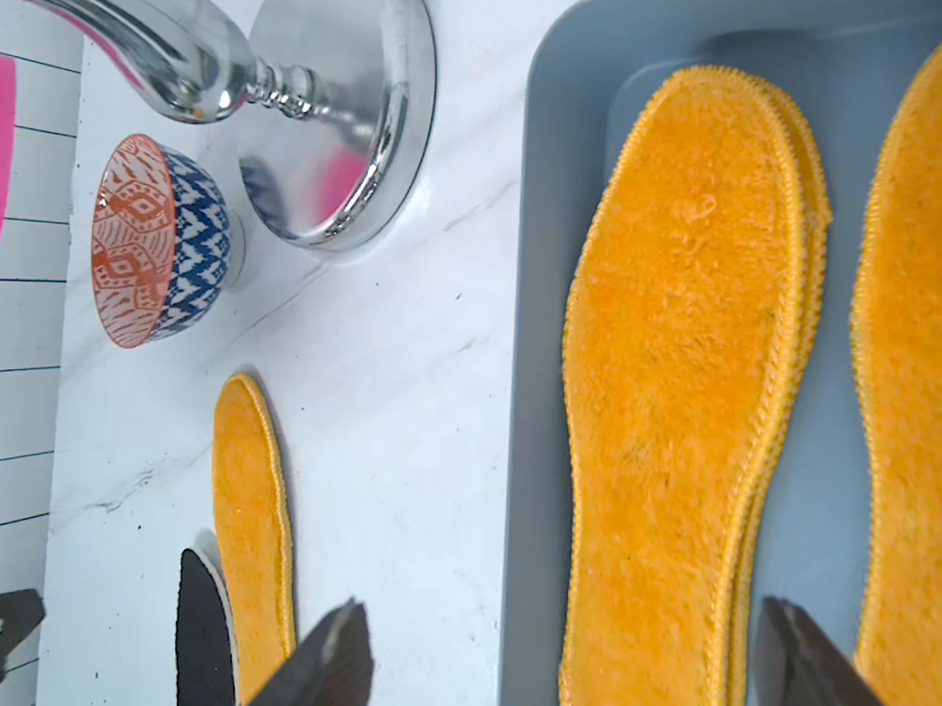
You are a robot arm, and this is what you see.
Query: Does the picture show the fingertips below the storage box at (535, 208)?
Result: yes
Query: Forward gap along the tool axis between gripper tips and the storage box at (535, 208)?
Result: 14.5 centimeters
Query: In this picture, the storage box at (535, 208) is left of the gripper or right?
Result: left
